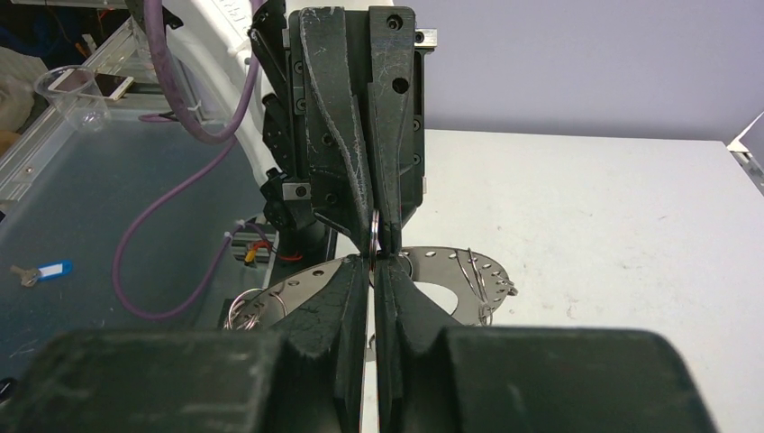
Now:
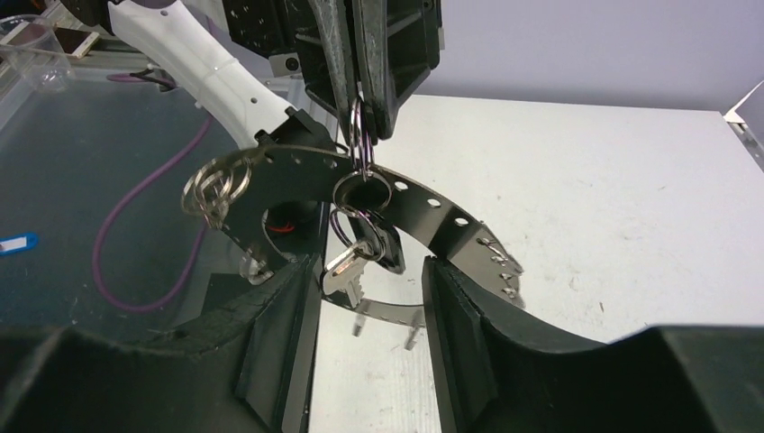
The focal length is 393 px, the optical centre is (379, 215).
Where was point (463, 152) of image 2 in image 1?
[465, 183]
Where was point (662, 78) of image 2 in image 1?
[661, 110]
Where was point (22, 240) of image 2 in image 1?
[59, 267]
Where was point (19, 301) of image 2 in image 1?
[53, 323]
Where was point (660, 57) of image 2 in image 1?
[657, 91]
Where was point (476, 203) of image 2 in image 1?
[477, 233]
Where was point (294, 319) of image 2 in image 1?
on the gripper
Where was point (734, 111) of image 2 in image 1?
[738, 140]
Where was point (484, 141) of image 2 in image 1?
[485, 173]
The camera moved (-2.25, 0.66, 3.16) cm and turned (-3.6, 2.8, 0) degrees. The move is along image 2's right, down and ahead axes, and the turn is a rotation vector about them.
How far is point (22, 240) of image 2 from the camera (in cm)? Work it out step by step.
In image 1: (59, 267)
Lens distortion: small
With the camera's turn undone = (59, 267) rotated by (3.6, -2.8, 0) degrees = (28, 244)
Disparity in x = 28 - 22 = 6 px, too small to triangulate
Depth: about 48.1 cm
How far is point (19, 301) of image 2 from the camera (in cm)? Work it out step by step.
In image 1: (53, 323)
Lens distortion: small
With the camera's turn undone = (53, 323) rotated by (3.6, -2.8, 0) degrees = (25, 301)
Disparity in x = 25 - 19 = 6 px, too small to triangulate
Depth: about 43.9 cm
